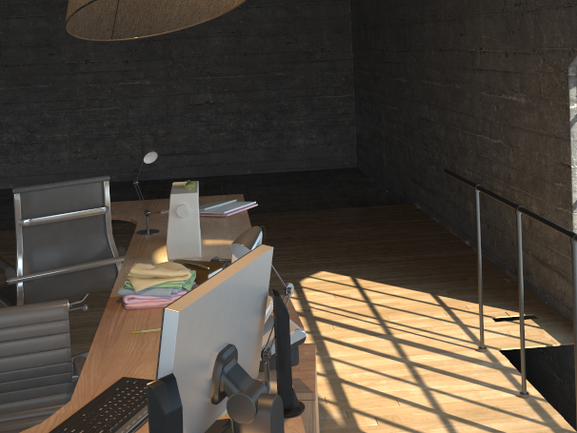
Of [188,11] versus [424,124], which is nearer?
[188,11]

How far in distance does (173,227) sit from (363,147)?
23.8 feet

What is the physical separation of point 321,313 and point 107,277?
155 centimetres

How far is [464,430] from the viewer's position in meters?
3.54

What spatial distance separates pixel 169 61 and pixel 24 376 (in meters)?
8.37

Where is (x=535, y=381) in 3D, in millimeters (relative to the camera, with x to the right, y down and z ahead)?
(1503, 985, 5351)

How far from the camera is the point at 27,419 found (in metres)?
2.55

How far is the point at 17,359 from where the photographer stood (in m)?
2.49

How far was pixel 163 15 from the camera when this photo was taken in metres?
1.90

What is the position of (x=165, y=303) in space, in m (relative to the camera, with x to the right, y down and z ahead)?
(-0.40, 0.28, 2.80)

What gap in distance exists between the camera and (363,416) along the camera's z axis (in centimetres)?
370

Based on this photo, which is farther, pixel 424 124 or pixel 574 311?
pixel 424 124

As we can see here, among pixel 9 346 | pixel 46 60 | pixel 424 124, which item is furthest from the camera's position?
pixel 46 60

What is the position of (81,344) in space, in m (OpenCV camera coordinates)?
(-1.12, 0.69, 4.69)

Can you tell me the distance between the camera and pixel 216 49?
1051 centimetres

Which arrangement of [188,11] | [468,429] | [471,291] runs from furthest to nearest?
[471,291], [468,429], [188,11]

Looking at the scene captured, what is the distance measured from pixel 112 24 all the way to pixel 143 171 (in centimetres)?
899

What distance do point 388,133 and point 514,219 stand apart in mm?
3616

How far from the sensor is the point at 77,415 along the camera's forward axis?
2.03 metres

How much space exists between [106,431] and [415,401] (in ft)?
7.02

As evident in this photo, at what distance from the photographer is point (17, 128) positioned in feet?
34.3

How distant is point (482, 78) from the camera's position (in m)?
5.75

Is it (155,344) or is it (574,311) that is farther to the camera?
(574,311)
